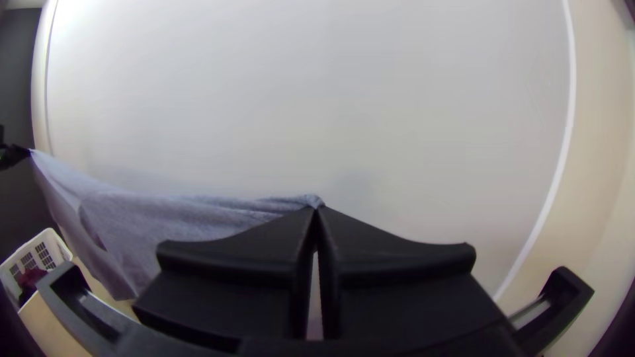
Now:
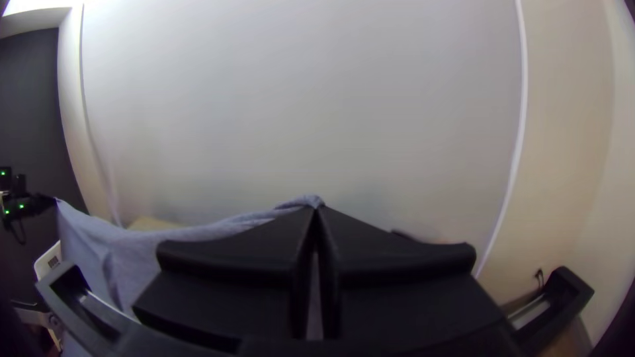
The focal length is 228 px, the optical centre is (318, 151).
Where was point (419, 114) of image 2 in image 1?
[425, 206]
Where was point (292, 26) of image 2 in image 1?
[255, 48]
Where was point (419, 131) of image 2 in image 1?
[419, 226]
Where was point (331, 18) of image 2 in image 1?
[320, 43]
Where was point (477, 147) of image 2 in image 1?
[483, 243]
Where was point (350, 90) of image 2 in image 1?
[332, 165]
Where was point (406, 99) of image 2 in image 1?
[412, 186]
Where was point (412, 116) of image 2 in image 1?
[415, 208]
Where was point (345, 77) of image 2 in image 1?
[327, 143]
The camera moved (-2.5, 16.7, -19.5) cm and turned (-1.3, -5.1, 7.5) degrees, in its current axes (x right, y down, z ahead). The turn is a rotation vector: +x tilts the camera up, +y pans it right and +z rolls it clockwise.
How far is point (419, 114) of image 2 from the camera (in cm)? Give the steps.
Match in image 1: (425, 206)
Lens distortion: too large to triangulate
Estimated depth ≈ 56.5 cm
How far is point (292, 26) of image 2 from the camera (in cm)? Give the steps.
Match in image 1: (255, 48)
Lens distortion: too large to triangulate
Estimated depth ≈ 53.8 cm
